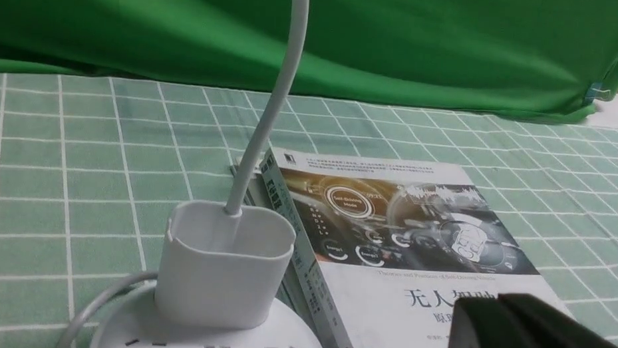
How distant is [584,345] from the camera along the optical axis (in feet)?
0.303

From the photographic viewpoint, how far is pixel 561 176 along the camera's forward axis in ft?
2.443

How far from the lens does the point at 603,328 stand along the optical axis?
0.524 meters

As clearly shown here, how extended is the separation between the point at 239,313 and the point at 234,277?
0.027 metres

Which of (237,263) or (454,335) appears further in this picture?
(237,263)

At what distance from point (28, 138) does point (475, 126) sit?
54.5cm

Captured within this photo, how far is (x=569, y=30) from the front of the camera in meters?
0.802

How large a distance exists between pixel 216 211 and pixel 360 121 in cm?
39.1

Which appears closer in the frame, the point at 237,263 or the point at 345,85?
the point at 237,263

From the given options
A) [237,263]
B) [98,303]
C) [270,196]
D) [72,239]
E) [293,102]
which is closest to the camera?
[237,263]

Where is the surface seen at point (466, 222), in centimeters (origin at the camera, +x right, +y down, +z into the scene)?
(13.1, 4.1, 51.0)

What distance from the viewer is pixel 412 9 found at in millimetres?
692

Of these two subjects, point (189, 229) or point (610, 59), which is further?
point (610, 59)

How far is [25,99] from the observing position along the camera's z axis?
1.746ft

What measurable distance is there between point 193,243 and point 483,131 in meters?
0.551

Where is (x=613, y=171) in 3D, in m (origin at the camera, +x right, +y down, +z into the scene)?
(0.383, -0.003, 0.791)

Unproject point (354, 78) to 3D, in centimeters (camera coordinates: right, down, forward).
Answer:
(5.3, -11.3, 71.9)

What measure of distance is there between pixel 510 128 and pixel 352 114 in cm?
24.3

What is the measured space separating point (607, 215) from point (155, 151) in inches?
19.61

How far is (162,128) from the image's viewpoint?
55.4cm

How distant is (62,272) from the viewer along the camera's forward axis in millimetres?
381

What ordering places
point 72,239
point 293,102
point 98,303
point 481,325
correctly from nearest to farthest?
point 481,325, point 98,303, point 72,239, point 293,102

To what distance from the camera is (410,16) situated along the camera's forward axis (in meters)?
0.696
